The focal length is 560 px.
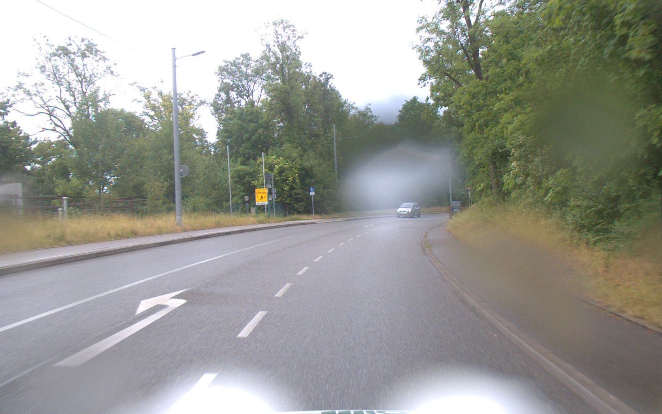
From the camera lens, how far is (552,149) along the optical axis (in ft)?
46.8

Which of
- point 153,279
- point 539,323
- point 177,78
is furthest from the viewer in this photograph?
point 177,78

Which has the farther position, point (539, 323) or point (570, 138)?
point (570, 138)

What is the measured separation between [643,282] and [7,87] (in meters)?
72.0

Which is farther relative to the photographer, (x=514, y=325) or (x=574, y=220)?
(x=574, y=220)

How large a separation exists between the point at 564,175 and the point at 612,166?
3.51 metres

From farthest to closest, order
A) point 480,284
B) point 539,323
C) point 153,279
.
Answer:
point 153,279 → point 480,284 → point 539,323

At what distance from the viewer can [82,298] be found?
29.2 feet

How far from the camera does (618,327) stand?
244 inches

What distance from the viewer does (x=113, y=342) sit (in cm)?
606

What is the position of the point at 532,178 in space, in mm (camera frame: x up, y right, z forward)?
(605, 5005, 14229)

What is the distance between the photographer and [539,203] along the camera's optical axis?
14371 millimetres

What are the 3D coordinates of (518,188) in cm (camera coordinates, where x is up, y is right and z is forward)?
(50, 617, 1886)

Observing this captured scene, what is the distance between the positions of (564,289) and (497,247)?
18.2ft

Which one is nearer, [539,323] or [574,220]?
[539,323]

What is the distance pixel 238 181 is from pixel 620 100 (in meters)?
47.2

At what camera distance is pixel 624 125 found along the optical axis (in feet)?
30.6

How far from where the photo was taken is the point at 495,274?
36.6 ft

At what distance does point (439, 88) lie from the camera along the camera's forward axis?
3560 cm

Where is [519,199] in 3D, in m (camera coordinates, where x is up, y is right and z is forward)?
(0.13, 5.63, 17.08)

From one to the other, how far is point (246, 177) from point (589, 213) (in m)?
44.9

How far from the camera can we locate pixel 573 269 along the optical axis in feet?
29.4

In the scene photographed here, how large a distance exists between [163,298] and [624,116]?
321 inches
